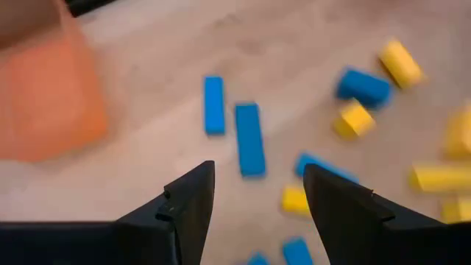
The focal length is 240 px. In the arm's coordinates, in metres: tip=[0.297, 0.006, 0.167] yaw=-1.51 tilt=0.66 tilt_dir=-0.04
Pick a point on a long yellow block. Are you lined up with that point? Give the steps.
Long yellow block: at (438, 179)
Going straight down, the gripper lands at: (235, 197)
Offset right in the picture ≈ 0.242 m
Offset up in the picture ≈ 0.018 m
Picture right, in the arm's axes = (cos(yaw), sin(yaw)) = (cos(-1.51), sin(-1.51)) = (0.061, -0.998)
Picture up, in the arm's axes = (-sin(yaw), cos(yaw)) = (0.998, 0.061)
Move = offset right × picture right + offset up × picture up = 0.242 × (0.061, -0.998) + 0.018 × (0.998, 0.061) = (0.033, -0.240) m
Goal = tip + move = (0.297, 0.006) + (0.033, -0.240) = (0.330, -0.234) m
Distance to move = √(0.033² + (-0.240)²) = 0.242 m
Lined up (within 0.02 m)? 0.242 ≥ 0.02, so no
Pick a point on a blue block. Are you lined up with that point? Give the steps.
Blue block: at (251, 154)
Going straight down, the gripper lands at: (235, 197)
Offset right in the picture ≈ 0.018 m
Offset up in the picture ≈ 0.049 m
Picture right, in the arm's axes = (cos(yaw), sin(yaw)) = (cos(-1.51), sin(-1.51)) = (0.061, -0.998)
Picture up, in the arm's axes = (-sin(yaw), cos(yaw)) = (0.998, 0.061)
Move = offset right × picture right + offset up × picture up = 0.018 × (0.061, -0.998) + 0.049 × (0.998, 0.061) = (0.050, -0.015) m
Goal = tip + move = (0.297, 0.006) + (0.050, -0.015) = (0.347, -0.009) m
Distance to move = √(0.050² + (-0.015)²) = 0.052 m
Lined up (within 0.02 m)? 0.052 ≥ 0.02, so no
